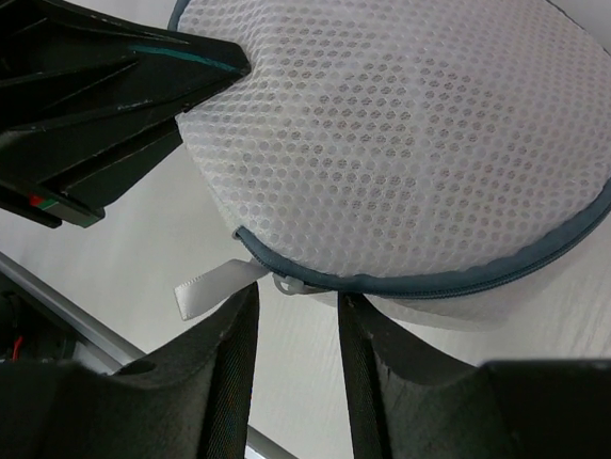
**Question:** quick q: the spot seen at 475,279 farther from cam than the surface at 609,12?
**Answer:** no

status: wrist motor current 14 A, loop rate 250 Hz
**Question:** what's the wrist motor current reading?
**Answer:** 14 A

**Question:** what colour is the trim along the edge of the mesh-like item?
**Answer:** The trim is a dark grey-blue.

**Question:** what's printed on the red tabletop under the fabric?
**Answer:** The surface under the fabric is whitish, not red, and no print is visible on it.

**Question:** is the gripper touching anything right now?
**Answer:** Yes, the dark finger at the upper left is up against the white textured fabric item.

